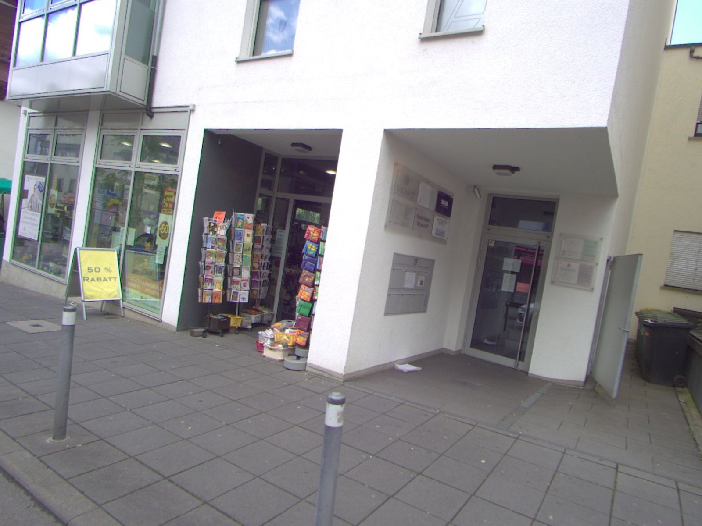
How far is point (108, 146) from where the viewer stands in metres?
8.48

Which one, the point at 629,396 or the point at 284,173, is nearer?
the point at 629,396

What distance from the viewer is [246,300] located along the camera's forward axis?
23.9 feet

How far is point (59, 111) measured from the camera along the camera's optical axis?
959cm

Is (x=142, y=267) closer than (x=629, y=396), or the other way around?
(x=629, y=396)

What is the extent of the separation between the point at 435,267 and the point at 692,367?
4.66 meters

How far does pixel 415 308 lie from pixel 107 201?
20.4 m

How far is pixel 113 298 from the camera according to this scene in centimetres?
774

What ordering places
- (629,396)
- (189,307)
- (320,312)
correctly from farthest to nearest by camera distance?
(189,307)
(629,396)
(320,312)

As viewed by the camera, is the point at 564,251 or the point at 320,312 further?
the point at 564,251

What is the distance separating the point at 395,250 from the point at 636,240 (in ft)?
32.5

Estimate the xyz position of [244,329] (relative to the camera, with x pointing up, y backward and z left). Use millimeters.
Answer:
(-1109, -7520, 1826)

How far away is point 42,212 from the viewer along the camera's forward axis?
9.65 m

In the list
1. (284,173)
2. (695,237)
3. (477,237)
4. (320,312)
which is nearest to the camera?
(320,312)

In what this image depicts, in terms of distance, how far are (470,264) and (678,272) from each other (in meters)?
7.98

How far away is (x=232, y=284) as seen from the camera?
288 inches

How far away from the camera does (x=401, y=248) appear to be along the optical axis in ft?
19.0

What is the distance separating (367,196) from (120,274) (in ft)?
17.1

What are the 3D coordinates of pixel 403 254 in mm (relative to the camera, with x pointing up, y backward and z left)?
(105, -5849, -718)

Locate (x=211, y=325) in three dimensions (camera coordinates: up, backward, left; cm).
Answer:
(-95, -692, 219)

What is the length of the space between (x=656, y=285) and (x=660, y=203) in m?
2.23

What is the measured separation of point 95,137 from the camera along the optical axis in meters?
8.73

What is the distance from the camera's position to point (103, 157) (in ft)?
28.0
